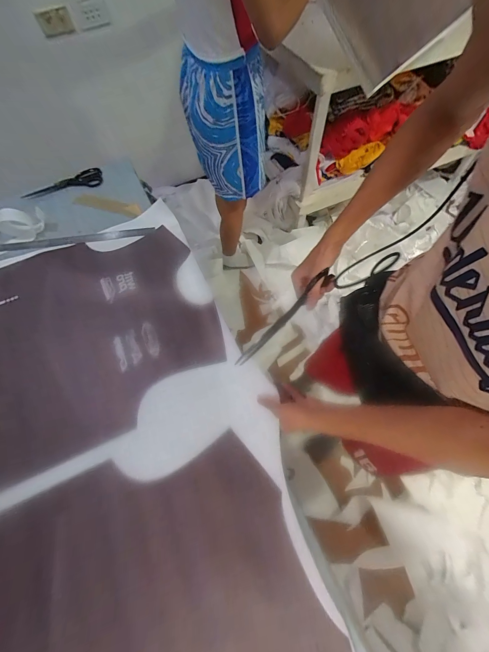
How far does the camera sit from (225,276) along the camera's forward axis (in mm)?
1484

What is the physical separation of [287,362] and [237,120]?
964mm

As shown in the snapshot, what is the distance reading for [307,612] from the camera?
0.45m

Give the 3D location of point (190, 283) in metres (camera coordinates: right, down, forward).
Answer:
(-0.135, -0.106, 0.689)

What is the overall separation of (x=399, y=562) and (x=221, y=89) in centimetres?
166.5

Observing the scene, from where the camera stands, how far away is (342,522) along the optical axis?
105.6 cm

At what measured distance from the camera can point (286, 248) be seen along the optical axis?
1.50 m

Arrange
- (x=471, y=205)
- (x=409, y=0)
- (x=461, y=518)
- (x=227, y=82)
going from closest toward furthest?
(x=471, y=205), (x=227, y=82), (x=409, y=0), (x=461, y=518)

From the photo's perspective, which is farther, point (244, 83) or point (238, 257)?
point (238, 257)

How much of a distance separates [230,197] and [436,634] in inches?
66.75

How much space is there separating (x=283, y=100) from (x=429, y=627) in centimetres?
224.0

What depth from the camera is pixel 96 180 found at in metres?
0.90

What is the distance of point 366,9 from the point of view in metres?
0.84

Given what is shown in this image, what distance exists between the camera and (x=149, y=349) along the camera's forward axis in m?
0.65

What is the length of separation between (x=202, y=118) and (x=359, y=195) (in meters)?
0.67

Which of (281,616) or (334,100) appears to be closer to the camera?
(281,616)

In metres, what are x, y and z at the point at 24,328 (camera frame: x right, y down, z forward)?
(-0.559, 0.006, 0.704)

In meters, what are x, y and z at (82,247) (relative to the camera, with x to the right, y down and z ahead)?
(-0.466, -0.224, 0.796)

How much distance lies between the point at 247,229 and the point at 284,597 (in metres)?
1.51

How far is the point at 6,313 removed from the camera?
28.06 inches

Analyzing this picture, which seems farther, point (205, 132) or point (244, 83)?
point (205, 132)

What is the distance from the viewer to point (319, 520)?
105.2 centimetres

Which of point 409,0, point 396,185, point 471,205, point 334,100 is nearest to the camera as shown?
point 471,205
